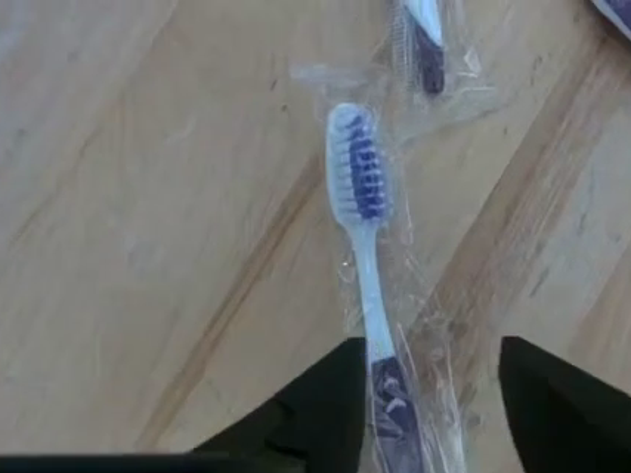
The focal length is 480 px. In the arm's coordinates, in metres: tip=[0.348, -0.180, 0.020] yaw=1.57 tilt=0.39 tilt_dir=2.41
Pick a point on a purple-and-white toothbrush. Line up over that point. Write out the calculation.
Purple-and-white toothbrush: at (371, 265)
Where the gripper would land: (403, 334)
Gap right in the image ~ -0.009 m
Gap up in the image ~ 0.019 m
Image right, in the arm's axes = (cos(yaw), sin(yaw)) = (cos(1.57), sin(1.57)) = (0.001, 1.000)
Image up, in the arm's axes = (-sin(yaw), cos(yaw)) = (-1.000, 0.001)
Move = gap right * image right + gap up * image up = -0.009 * (0.001, 1.000) + 0.019 * (-1.000, 0.001) = (-0.019, -0.009) m
New position = tip + move = (0.348, -0.180) + (-0.019, -0.009) = (0.329, -0.189) m
Distance to move = sqrt((-0.019)**2 + (-0.009)**2) = 0.021 m
Lined up before the move (within 0.02 m)? 0.021 >= 0.02, so no
